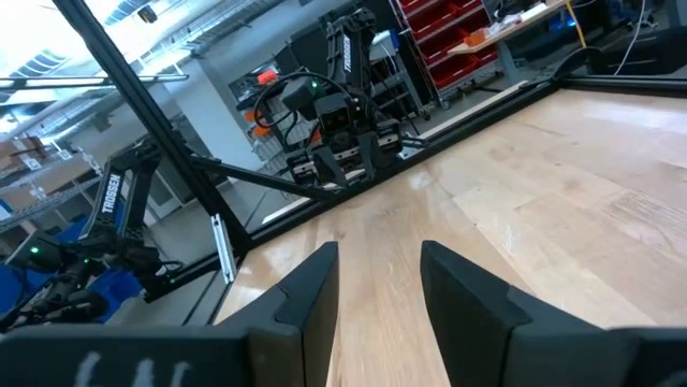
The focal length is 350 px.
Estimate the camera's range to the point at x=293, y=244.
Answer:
646mm
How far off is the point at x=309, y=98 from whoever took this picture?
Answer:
546mm
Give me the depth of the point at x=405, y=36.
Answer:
3503mm
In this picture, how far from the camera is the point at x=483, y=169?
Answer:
517mm
